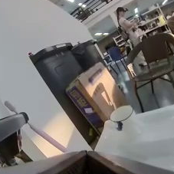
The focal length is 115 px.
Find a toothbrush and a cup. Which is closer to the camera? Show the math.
Toothbrush: pixel (50, 139), depth ~ 49.3 cm
Cup: pixel (122, 114), depth ~ 33.5 cm
Depths: 33.5 < 49.3
Closer: cup
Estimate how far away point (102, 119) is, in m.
0.88
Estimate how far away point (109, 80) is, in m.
1.22
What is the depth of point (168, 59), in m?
1.01
